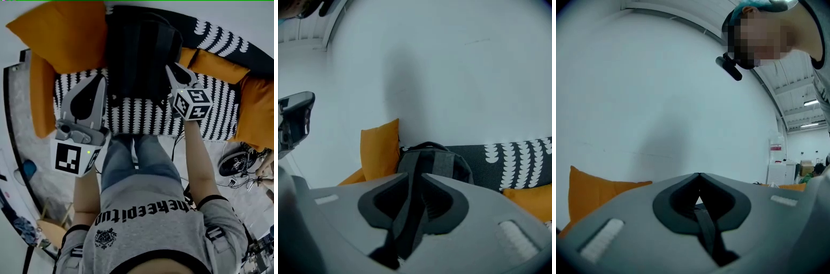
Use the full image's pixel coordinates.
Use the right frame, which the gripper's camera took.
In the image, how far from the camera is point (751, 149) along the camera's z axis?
732mm

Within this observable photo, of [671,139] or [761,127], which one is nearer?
[671,139]

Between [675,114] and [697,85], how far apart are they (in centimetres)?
29.6

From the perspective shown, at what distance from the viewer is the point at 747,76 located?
1.045 m

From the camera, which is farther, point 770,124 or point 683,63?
point 770,124

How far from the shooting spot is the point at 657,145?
0.370m

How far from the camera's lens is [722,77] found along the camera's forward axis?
67.9cm

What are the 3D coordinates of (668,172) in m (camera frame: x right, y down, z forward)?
(-0.121, 0.175, 0.374)

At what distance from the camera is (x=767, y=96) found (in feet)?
4.974

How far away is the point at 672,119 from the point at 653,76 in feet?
0.976

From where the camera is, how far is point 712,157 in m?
0.503

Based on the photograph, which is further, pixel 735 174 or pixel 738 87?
pixel 738 87

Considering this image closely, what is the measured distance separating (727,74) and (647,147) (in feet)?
3.491

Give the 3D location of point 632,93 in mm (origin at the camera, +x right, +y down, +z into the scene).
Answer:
(-311, -222, 334)

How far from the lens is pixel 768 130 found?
3.667 feet

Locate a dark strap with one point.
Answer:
(706, 227)

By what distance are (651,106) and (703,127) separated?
1.061ft

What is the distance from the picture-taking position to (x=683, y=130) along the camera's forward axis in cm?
43.9
